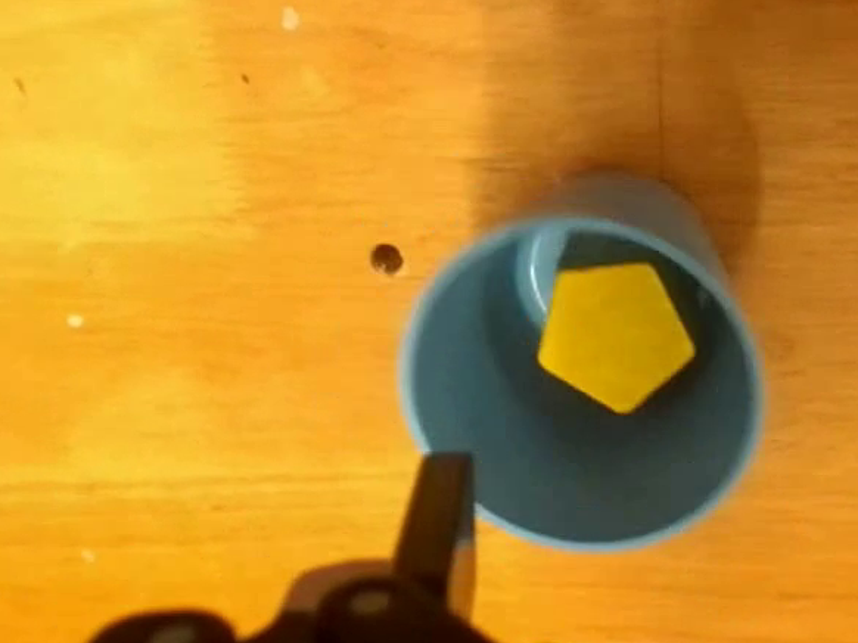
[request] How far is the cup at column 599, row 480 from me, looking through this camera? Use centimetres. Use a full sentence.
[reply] The estimated depth of the cup at column 599, row 480 from the camera is 27.1 centimetres.
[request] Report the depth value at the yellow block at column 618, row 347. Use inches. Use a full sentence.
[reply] From the lens, the yellow block at column 618, row 347 is about 10.5 inches away.
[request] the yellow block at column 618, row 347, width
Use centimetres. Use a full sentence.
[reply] The yellow block at column 618, row 347 is approximately 3.7 centimetres in width.
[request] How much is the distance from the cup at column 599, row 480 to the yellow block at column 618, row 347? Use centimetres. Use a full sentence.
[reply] The direct distance between the cup at column 599, row 480 and the yellow block at column 618, row 347 works out to 3.4 centimetres.
